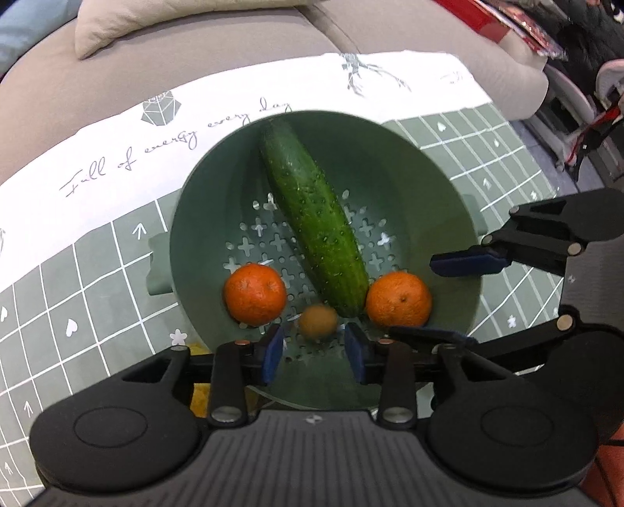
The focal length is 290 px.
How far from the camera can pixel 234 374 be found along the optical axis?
0.081 m

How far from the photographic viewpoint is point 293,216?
19.0cm

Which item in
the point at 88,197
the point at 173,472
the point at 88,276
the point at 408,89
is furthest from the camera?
the point at 408,89

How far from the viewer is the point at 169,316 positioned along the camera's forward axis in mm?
205

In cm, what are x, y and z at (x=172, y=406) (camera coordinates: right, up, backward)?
(-3.4, -3.5, -5.8)

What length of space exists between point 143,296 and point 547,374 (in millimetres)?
259

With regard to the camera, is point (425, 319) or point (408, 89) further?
point (408, 89)

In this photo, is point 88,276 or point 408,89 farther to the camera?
point 408,89

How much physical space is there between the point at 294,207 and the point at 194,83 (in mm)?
252

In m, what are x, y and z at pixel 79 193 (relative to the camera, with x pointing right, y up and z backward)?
(-0.240, 0.069, -0.220)

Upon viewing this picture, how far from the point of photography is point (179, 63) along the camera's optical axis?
0.299 metres

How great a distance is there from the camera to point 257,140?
0.189 m

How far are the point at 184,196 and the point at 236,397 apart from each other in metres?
0.126

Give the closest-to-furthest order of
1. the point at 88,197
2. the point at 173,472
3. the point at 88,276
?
the point at 173,472 < the point at 88,276 < the point at 88,197

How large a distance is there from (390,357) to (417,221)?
165mm

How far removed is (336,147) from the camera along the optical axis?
0.222m

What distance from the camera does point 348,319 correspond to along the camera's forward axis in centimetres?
22.1

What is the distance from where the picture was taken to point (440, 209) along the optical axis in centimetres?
20.8

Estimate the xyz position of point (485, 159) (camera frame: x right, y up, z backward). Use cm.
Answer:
(24.3, 14.4, -34.1)

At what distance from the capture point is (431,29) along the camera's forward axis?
481 mm

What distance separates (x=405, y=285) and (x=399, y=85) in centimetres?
33.0

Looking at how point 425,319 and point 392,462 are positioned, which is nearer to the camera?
point 392,462

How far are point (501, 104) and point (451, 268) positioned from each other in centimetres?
88.7
